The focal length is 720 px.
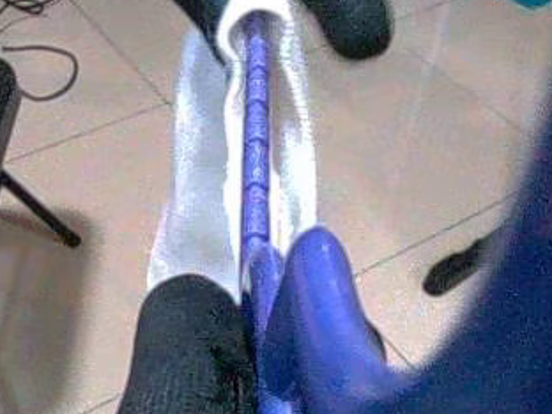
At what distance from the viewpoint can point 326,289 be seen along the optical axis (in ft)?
0.226

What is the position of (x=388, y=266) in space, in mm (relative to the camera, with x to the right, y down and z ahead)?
(179, 98, 1186)

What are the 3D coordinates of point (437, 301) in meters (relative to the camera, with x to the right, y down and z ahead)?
(0.248, 0.149, 1.138)

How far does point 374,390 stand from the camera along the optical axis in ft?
0.213

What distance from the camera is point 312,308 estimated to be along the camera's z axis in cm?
6.7

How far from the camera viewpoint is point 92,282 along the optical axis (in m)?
1.148

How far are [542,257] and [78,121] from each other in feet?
4.721

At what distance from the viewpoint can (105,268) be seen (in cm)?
116.9

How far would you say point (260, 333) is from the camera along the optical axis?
0.092 m

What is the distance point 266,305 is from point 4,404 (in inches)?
40.14

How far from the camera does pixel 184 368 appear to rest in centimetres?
7.3

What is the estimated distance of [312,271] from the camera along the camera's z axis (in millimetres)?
71

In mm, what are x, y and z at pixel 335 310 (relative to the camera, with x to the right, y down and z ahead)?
(5, 10, 67)

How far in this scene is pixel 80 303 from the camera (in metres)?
1.119
